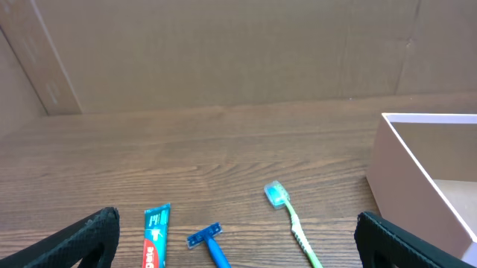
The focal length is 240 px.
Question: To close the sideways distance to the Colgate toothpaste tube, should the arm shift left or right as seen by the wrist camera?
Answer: Left.

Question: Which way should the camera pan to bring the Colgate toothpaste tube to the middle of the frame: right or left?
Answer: Left.

